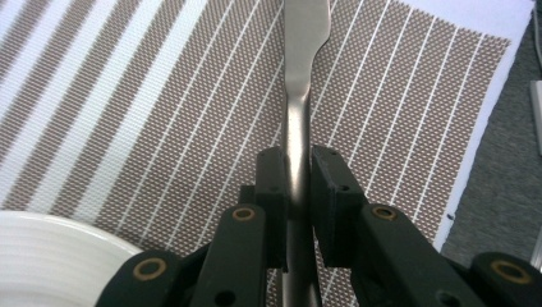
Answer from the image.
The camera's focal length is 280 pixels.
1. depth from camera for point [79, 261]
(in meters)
0.099 meters from the camera.
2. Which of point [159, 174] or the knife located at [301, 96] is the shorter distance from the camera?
The knife located at [301, 96].
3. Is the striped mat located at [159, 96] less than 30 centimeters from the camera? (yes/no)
Yes.
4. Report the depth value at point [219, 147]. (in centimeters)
Point [219, 147] sits about 13.9 centimeters away.
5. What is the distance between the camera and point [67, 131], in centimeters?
About 13.9 centimeters from the camera.
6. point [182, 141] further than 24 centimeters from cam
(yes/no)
No.
